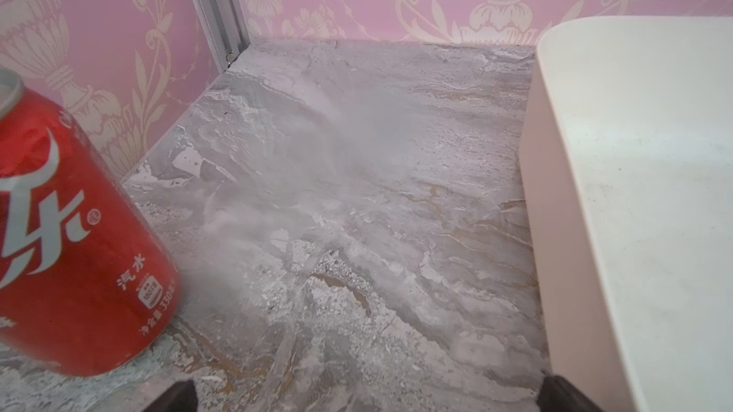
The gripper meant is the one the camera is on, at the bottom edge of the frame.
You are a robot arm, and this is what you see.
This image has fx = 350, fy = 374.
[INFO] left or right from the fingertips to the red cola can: left
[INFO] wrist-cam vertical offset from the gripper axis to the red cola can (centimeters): up 3.2
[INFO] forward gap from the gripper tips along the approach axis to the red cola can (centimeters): 2.8
